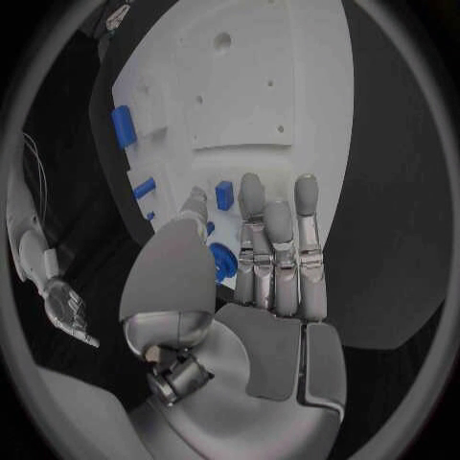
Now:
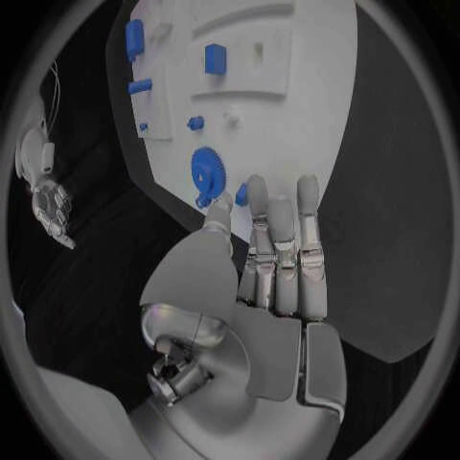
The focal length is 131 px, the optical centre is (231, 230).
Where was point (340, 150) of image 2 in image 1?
[325, 241]
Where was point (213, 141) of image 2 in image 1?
[224, 239]
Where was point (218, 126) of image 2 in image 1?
[228, 229]
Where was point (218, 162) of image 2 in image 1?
[232, 255]
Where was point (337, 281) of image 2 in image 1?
[332, 310]
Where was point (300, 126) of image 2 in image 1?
[295, 233]
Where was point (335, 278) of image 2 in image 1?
[330, 309]
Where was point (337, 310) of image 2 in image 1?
[337, 326]
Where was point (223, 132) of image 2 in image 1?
[233, 234]
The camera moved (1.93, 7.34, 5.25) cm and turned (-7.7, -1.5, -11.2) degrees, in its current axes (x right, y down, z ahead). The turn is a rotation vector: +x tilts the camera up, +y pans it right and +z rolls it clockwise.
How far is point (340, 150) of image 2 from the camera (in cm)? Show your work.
In image 1: (325, 241)
Lens distortion: too large to triangulate
Depth by eye ~ 8.6 cm
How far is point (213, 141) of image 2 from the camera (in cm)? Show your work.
In image 1: (224, 239)
Lens distortion: too large to triangulate
Depth by eye ~ 15.5 cm
